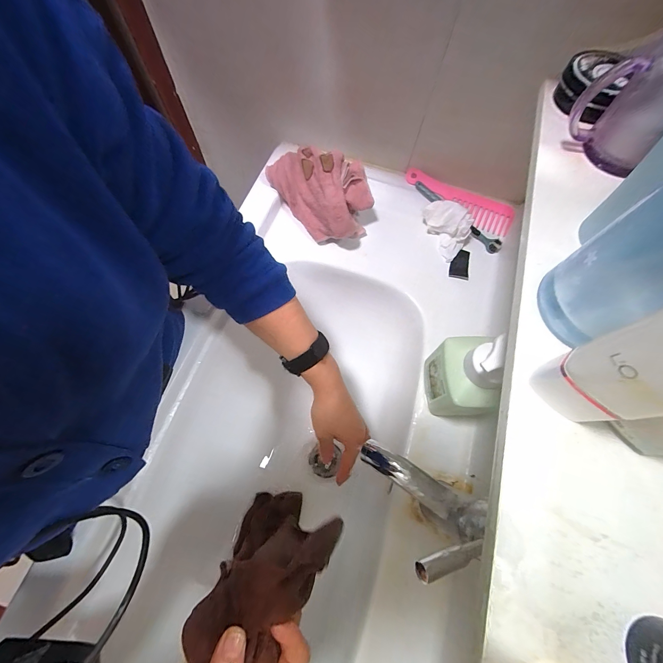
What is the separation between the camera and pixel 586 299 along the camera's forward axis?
8.30 inches

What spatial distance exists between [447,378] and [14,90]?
1.289ft

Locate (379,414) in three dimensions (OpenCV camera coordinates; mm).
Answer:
(90, 155, 565)

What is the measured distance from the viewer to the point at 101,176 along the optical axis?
18.2cm

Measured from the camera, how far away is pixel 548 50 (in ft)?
1.468

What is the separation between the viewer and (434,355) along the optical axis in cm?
40.6

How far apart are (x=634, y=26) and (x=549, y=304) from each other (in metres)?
0.357

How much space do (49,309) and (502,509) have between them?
28.0 centimetres

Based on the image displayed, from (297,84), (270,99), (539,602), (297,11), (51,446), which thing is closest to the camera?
(539,602)

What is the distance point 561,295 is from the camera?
22.0cm

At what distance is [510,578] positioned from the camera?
16.6 centimetres

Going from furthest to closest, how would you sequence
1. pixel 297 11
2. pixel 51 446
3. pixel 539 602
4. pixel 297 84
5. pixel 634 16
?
pixel 297 84
pixel 297 11
pixel 634 16
pixel 51 446
pixel 539 602

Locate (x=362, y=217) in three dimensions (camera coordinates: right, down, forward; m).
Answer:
(0.059, -0.215, 0.570)

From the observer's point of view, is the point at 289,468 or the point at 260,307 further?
the point at 289,468

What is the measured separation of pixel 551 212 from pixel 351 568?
516 millimetres

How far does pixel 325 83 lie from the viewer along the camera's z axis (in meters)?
0.513

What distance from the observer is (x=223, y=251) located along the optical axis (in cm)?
29.9

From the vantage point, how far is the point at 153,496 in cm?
42.2

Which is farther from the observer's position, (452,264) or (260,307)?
(452,264)

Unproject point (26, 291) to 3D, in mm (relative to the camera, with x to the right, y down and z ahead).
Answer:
(-155, -20, 153)

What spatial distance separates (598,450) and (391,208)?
503 millimetres

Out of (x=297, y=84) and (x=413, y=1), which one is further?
(x=297, y=84)

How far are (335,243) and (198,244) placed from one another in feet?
1.023
